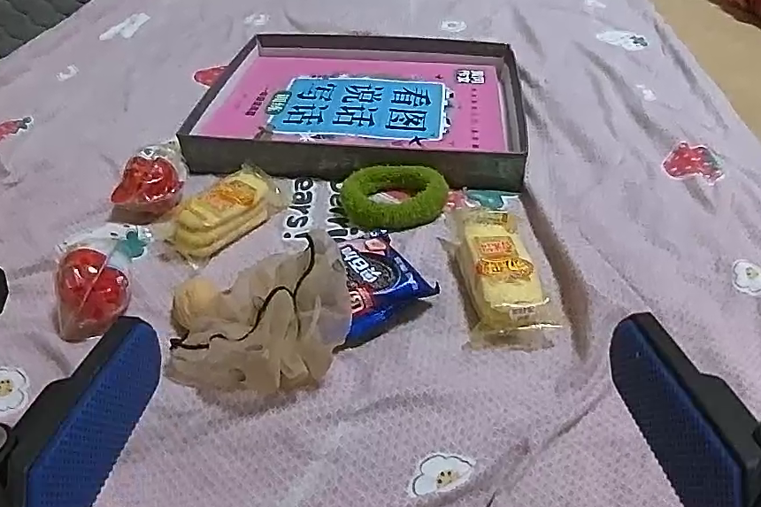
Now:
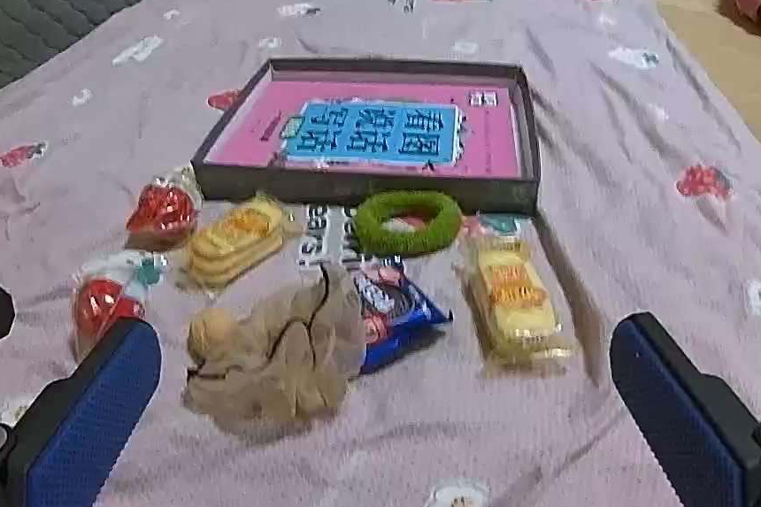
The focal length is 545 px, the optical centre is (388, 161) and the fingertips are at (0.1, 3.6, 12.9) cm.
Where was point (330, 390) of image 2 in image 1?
[314, 361]
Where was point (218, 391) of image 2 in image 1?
[200, 361]
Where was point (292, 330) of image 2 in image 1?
[276, 299]
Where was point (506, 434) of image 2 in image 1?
[493, 407]
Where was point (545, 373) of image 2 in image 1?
[532, 346]
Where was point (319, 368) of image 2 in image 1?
[304, 338]
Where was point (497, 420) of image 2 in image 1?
[484, 393]
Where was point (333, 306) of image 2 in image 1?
[318, 276]
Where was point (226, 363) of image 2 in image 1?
[210, 333]
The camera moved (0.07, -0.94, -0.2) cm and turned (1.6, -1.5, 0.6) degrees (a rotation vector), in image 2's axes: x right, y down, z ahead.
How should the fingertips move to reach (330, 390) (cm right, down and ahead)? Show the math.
In image 1: (314, 361)
Lens distortion: too large to triangulate
Estimated depth ~ 25.6 cm
Right of the camera ~ -2.9 cm
Down from the camera ~ 11.5 cm
Offset = (right, down, depth) - fingertips = (-2.9, 11.5, 25.6) - (0.1, 3.6, 12.9) = (-3.0, 7.9, 12.7) cm
Would closing now pinch that exact spot? no
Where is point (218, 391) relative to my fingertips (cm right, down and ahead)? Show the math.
In image 1: (200, 361)
Lens distortion: too large to triangulate
Estimated depth ~ 25.4 cm
Right of the camera ~ -8.8 cm
Down from the camera ~ 11.9 cm
Offset = (right, down, depth) - fingertips = (-8.8, 11.9, 25.4) - (0.1, 3.6, 12.9) = (-8.9, 8.3, 12.5) cm
Would closing now pinch that exact spot? no
